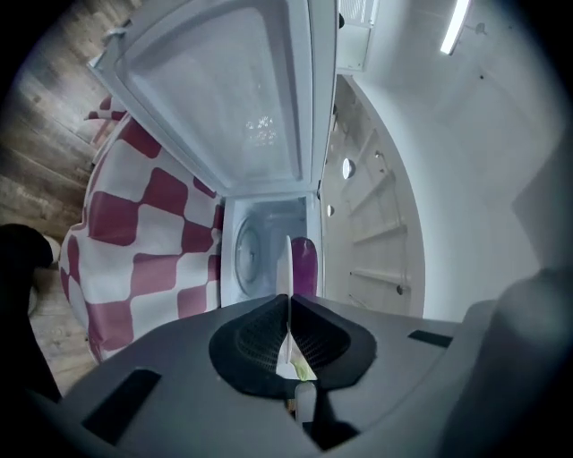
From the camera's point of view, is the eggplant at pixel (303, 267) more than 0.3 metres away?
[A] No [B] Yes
A
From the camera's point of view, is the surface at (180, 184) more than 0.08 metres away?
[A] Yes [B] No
A
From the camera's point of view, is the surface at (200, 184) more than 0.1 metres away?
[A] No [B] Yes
B
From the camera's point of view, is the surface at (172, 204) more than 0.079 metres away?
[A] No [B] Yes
B
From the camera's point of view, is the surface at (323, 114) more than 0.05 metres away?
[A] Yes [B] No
A
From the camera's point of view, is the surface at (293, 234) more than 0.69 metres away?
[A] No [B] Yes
A
